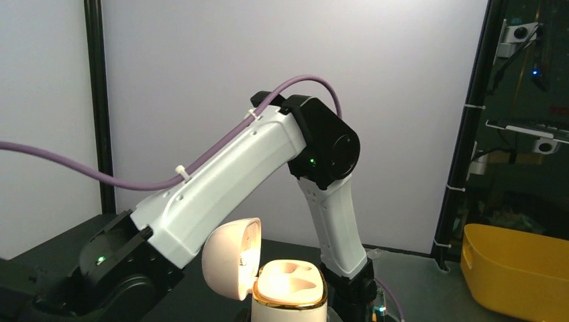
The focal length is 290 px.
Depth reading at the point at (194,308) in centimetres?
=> The depth is 55.6 centimeters.
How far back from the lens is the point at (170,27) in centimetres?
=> It's 77.4 centimeters away.
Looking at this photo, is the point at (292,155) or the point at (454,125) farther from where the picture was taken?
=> I'd go with the point at (454,125).
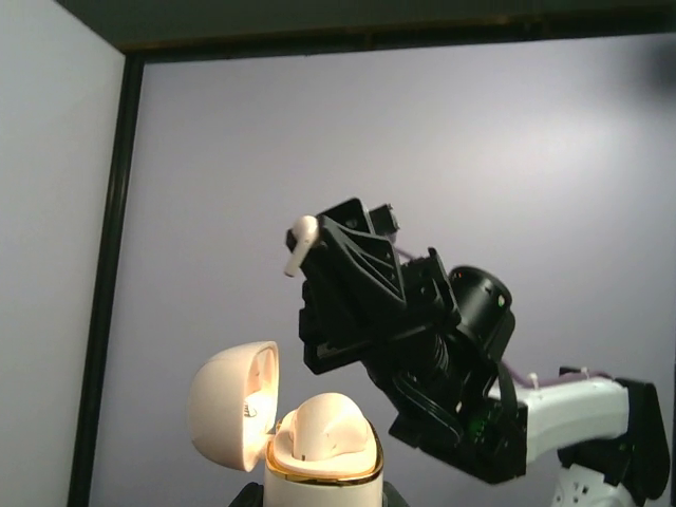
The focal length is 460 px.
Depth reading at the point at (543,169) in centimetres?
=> The depth is 75.6 centimeters.
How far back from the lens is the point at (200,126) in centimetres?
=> It's 90.9 centimeters away.
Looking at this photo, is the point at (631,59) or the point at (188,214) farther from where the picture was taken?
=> I'd go with the point at (188,214).
